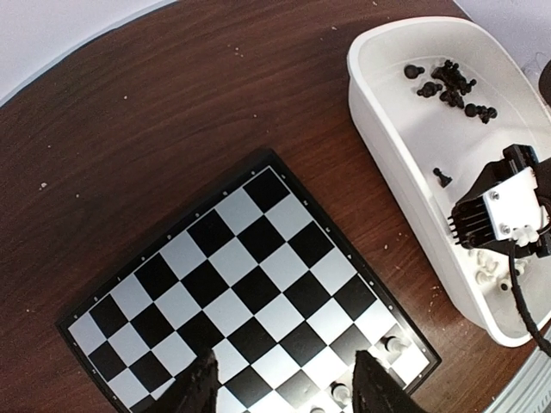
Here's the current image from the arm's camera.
Question: displacement to the white tray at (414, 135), fingertip origin, gripper axes
Measure in mm.
Answer: right 150 mm / up 45 mm / forward 256 mm

Question: Compute the lateral displacement of the chequered black-and-white board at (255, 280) from the center of the fingertips. Measure in mm.
Answer: left 26 mm

Question: Along the gripper's forward direction, how far do the fingertips have left to the chequered black-and-white board, in mm?
Answer: 136 mm

